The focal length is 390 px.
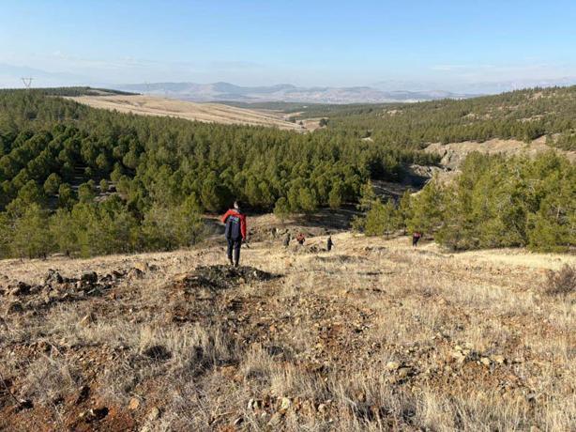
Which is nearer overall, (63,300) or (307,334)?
(307,334)

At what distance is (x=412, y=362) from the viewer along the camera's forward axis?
20.2 ft

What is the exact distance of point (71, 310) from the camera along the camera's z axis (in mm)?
8375

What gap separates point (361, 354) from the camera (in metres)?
6.43

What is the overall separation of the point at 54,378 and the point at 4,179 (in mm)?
75669

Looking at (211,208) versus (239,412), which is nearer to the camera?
(239,412)

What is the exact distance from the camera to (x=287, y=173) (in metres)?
79.2

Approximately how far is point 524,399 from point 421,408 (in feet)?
4.72

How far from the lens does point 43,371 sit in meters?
5.48

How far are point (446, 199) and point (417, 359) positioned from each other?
33.6 m

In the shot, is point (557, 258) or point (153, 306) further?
point (557, 258)

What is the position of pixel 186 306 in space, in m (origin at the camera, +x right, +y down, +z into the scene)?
(-2.28, 2.02, 8.61)

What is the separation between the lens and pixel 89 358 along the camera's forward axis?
592 centimetres

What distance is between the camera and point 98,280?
11.5 meters

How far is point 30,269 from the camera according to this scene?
21047mm

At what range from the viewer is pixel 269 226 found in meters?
59.1

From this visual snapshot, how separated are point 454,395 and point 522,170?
32.0 metres

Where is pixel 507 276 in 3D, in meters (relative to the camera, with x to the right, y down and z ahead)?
(9.44, 2.60, 16.53)

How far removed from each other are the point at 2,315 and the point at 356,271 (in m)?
11.1

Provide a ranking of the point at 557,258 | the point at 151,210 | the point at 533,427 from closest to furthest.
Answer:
the point at 533,427 → the point at 557,258 → the point at 151,210

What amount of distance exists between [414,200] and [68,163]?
68583 millimetres

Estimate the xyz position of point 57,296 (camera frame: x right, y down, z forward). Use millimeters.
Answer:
(-5612, 1954, 9383)

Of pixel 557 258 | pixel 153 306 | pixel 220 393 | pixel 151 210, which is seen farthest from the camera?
pixel 151 210
